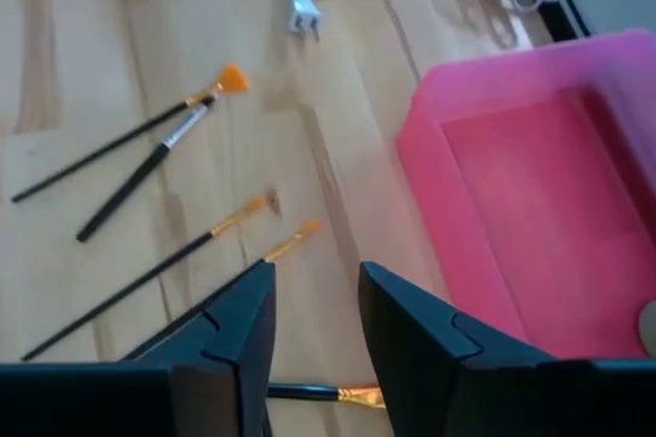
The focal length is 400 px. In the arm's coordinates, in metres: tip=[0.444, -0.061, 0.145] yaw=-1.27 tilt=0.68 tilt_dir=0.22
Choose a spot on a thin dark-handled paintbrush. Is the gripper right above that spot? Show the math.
Thin dark-handled paintbrush: at (232, 80)
Spot straight below the gripper: (290, 318)
Error right in the image ~ -0.044 m
Error up in the image ~ 0.172 m
Image right, in the arm's axes = (cos(yaw), sin(yaw)) = (cos(-1.27), sin(-1.27)) = (0.296, -0.955)
Image up, in the arm's axes = (-sin(yaw), cos(yaw)) = (0.955, 0.296)
Move = error right * image right + error up * image up = -0.044 * (0.296, -0.955) + 0.172 * (0.955, 0.296) = (0.151, 0.093) m
New position = tip + move = (0.444, -0.061) + (0.151, 0.093) = (0.595, 0.032) m
Distance to move = sqrt(0.151**2 + 0.093**2) = 0.177 m
Lined up (within 0.02 m)? 0.177 >= 0.02, so no
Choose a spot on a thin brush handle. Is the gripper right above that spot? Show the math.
Thin brush handle: at (181, 107)
Spot straight below the gripper: (290, 318)
Error right in the image ~ -0.079 m
Error up in the image ~ 0.146 m
Image right, in the arm's axes = (cos(yaw), sin(yaw)) = (cos(-1.27), sin(-1.27)) = (0.296, -0.955)
Image up, in the arm's axes = (-sin(yaw), cos(yaw)) = (0.955, 0.296)
Move = error right * image right + error up * image up = -0.079 * (0.296, -0.955) + 0.146 * (0.955, 0.296) = (0.116, 0.119) m
New position = tip + move = (0.444, -0.061) + (0.116, 0.119) = (0.560, 0.058) m
Distance to move = sqrt(0.116**2 + 0.119**2) = 0.166 m
Lined up (within 0.02 m)? 0.166 >= 0.02, so no
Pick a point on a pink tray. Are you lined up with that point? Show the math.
Pink tray: at (553, 268)
Spot straight below the gripper: (290, 318)
Error right in the image ~ 0.192 m
Error up in the image ~ 0.035 m
Image right, in the arm's axes = (cos(yaw), sin(yaw)) = (cos(-1.27), sin(-1.27)) = (0.296, -0.955)
Image up, in the arm's axes = (-sin(yaw), cos(yaw)) = (0.955, 0.296)
Move = error right * image right + error up * image up = 0.192 * (0.296, -0.955) + 0.035 * (0.955, 0.296) = (0.090, -0.173) m
New position = tip + move = (0.444, -0.061) + (0.090, -0.173) = (0.534, -0.234) m
Distance to move = sqrt(0.090**2 + (-0.173)**2) = 0.195 m
Lined up (within 0.02 m)? 0.195 >= 0.02, so no
